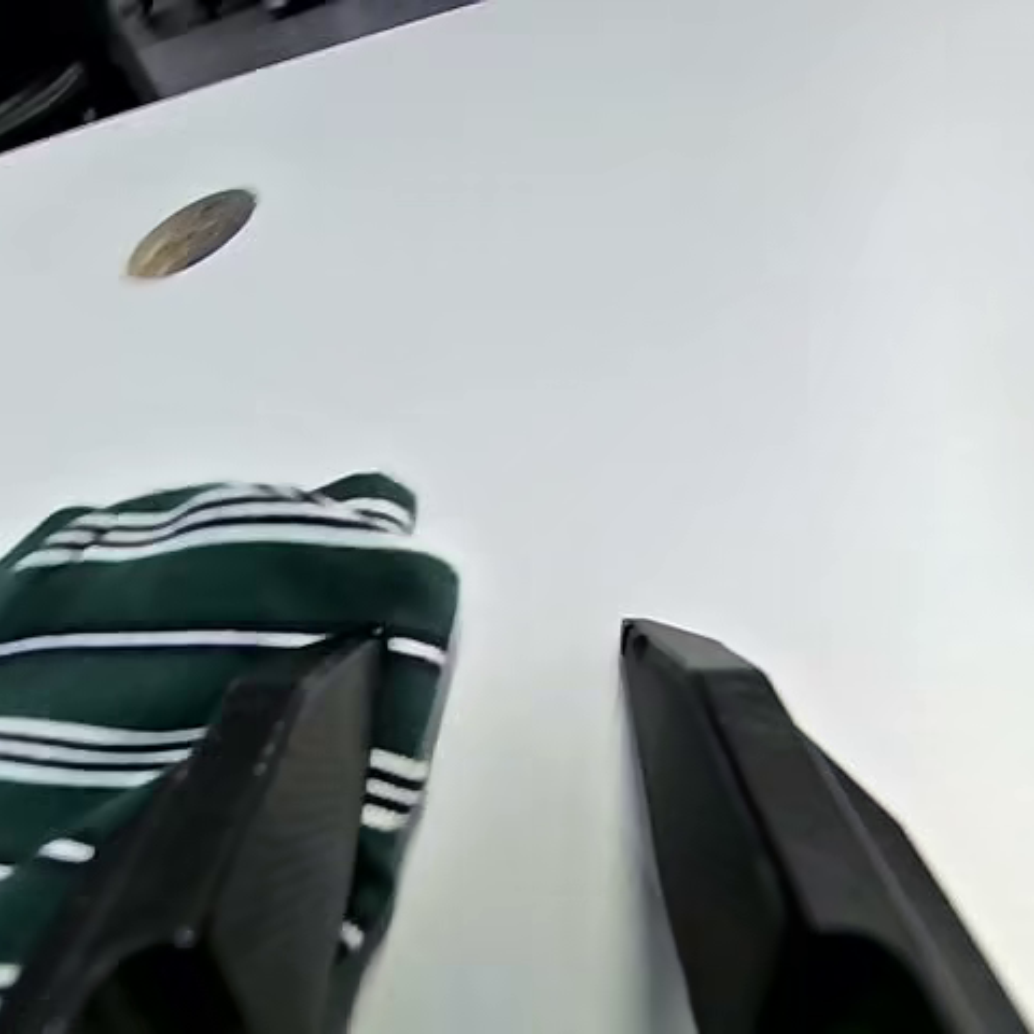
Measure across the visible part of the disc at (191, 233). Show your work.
Physical size ≈ 5.5 cm
Endpoints: (129, 276), (253, 193)
Size in the image = √((253 − 129)² + (276 − 193)²) = 149 px
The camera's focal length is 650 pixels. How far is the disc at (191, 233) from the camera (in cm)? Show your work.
Distance from the camera = focal length × physical size / size in the image = 650 × 5.5 / 149 = 24.0 cm
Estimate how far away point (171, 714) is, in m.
0.110
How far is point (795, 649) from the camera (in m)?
0.104
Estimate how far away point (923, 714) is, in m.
0.095
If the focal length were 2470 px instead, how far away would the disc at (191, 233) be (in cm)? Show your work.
Distance from the camera = focal length × physical size / size in the image = 2470 × 5.5 / 149 = 91.2 cm
